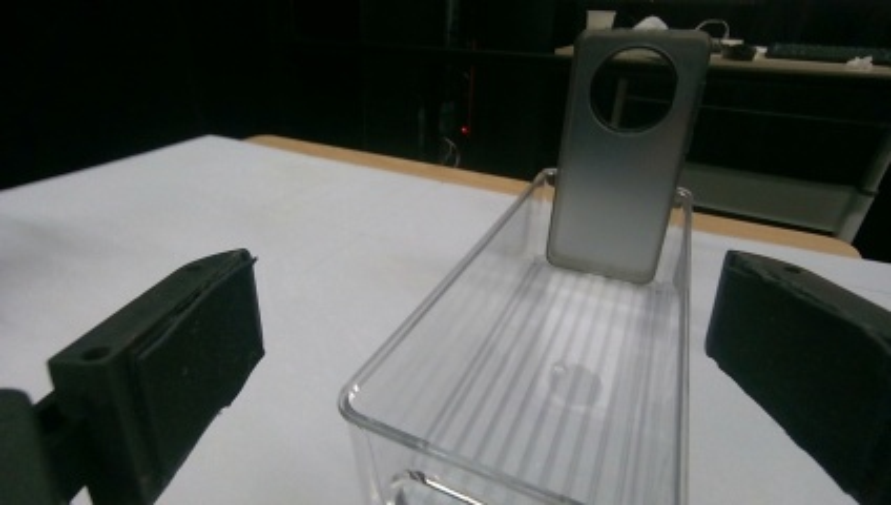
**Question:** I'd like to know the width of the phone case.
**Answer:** 78 millimeters

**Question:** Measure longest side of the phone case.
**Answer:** 168 millimeters

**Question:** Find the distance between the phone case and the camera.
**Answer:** 309 millimeters

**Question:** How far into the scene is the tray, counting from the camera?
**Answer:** 193 millimeters

